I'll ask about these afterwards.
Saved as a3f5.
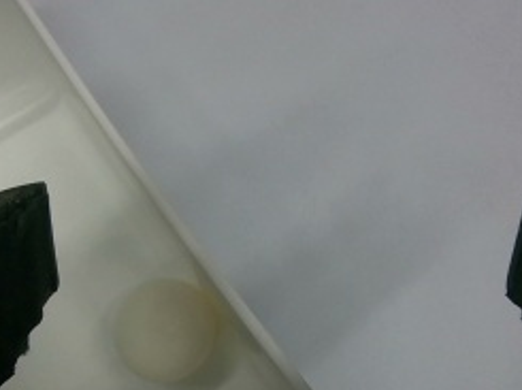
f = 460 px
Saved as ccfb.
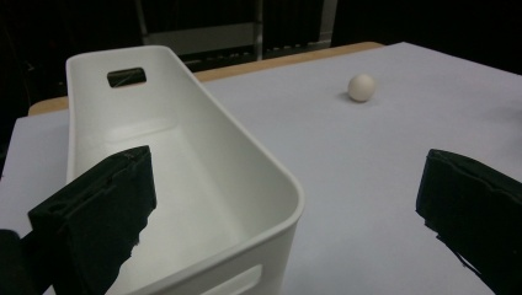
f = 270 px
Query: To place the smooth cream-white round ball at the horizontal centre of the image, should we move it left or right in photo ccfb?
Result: left
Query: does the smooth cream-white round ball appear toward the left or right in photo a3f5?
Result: left
